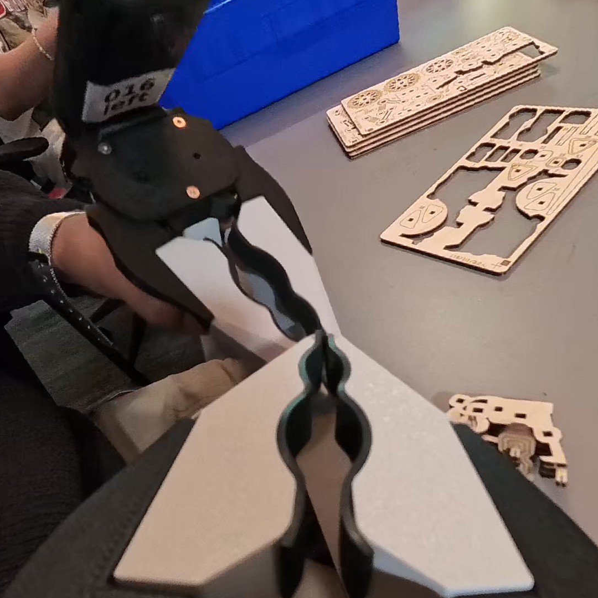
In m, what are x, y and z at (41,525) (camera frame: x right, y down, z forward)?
(-0.131, 0.117, 0.220)

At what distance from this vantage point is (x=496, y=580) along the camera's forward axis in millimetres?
56

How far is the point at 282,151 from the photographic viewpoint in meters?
0.470

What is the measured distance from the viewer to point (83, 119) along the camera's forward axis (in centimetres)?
21.9

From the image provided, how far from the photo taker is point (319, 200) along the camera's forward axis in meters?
0.376

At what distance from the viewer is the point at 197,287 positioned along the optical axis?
20.9 centimetres

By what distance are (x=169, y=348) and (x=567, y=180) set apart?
1.410 meters

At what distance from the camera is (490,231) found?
27.3 centimetres

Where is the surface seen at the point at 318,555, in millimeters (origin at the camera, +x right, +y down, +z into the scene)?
(8, 109, 172)

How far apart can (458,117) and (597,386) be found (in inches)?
11.07

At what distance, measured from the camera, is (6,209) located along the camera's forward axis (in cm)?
32.8

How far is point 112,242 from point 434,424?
0.557 ft

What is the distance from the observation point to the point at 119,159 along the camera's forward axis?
0.737 ft

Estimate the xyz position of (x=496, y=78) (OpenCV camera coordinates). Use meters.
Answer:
(0.163, -0.172, 0.389)

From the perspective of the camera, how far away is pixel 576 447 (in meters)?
0.162
